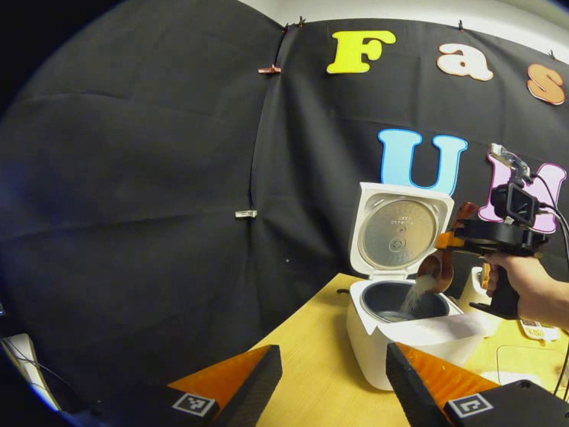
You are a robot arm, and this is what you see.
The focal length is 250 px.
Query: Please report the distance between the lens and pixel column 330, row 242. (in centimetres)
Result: 97.8 cm
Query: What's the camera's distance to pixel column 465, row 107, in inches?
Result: 25.6 in
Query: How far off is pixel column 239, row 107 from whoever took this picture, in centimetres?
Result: 89.5 cm
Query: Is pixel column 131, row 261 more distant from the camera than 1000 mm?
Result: No
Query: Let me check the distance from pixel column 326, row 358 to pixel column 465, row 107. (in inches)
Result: 40.9 in
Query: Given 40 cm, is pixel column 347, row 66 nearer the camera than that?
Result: No
